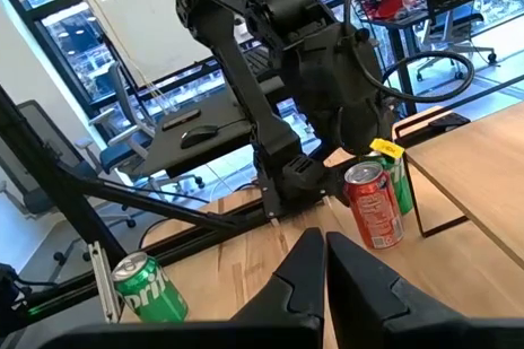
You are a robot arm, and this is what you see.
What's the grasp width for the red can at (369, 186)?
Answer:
Something like 5.9 cm.
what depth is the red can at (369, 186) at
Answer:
Looks like 48.8 cm.
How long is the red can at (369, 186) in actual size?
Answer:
12.9 cm, roughly.
